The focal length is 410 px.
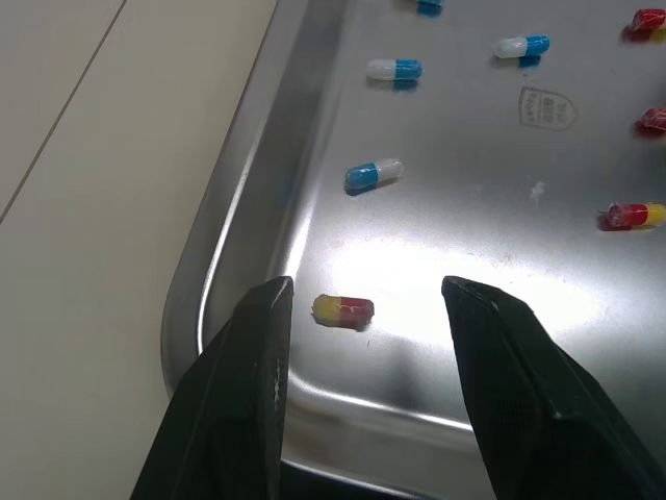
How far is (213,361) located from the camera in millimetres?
66

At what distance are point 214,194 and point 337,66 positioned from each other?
0.092 meters

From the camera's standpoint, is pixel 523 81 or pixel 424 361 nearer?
pixel 424 361

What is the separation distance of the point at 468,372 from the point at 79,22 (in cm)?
24.0

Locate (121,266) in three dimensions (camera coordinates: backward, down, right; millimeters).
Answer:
(-151, 5, -80)

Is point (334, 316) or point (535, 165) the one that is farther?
point (535, 165)

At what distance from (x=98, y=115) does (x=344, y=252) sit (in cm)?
12.9

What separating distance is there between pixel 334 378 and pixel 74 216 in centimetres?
12.1

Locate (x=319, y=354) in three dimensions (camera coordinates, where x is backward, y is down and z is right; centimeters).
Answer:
(-13.5, 3.3, -0.6)

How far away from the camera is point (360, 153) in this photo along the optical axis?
16.5cm

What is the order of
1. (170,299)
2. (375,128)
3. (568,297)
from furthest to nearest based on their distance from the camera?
(375,128) → (568,297) → (170,299)

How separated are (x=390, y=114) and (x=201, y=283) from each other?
10.7 cm

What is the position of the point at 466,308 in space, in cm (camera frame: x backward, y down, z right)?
(-8.6, 1.1, 2.7)

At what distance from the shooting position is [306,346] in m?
0.136

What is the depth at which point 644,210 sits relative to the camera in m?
0.142

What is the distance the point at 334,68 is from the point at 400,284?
3.86 inches

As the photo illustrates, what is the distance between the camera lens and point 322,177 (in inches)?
6.32

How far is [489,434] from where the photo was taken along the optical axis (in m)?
0.074

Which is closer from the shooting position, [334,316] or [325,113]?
[334,316]

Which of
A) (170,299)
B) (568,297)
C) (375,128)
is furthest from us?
(375,128)

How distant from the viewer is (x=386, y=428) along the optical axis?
4.95 inches

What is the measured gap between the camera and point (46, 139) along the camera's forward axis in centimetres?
17.7

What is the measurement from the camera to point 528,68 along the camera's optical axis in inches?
7.08
